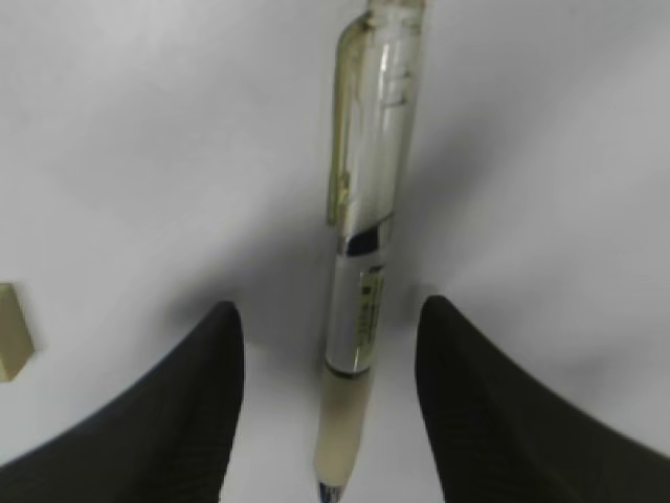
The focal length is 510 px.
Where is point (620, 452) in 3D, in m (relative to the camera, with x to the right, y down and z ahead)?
(0.035, 0.027, 0.064)

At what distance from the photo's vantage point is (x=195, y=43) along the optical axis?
0.101 m

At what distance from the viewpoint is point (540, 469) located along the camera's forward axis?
0.060 m

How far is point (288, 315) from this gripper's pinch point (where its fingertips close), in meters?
0.014

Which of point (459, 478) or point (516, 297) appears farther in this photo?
point (516, 297)

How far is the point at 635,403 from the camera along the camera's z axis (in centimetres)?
14.0

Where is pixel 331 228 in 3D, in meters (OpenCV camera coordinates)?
(-0.001, -0.001, 0.117)

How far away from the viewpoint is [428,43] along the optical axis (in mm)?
100

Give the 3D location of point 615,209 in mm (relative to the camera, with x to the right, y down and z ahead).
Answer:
(62, -5, 115)

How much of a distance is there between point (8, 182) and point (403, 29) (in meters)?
0.091

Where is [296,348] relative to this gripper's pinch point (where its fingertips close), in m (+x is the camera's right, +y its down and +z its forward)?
(-0.009, 0.005, 0.012)

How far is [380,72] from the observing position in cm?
10.2

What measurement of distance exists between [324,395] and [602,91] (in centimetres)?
9.5

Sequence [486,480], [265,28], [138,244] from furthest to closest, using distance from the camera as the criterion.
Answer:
[138,244], [265,28], [486,480]

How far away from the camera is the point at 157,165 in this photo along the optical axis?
4.39 inches

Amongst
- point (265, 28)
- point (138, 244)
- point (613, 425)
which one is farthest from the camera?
point (613, 425)

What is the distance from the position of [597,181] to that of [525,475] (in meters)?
0.072

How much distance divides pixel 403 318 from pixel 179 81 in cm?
7.5

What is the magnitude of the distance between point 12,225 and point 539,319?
127 millimetres

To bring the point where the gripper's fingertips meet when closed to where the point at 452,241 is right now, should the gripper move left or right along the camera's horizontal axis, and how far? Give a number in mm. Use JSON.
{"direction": "right", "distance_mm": 28}

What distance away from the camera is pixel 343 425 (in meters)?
0.133

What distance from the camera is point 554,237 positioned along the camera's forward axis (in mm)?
118

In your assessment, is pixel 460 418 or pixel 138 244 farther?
pixel 138 244

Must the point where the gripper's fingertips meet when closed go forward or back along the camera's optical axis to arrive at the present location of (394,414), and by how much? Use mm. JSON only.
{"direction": "forward", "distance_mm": 22}

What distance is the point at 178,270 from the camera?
0.404ft

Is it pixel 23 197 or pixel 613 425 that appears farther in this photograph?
pixel 613 425
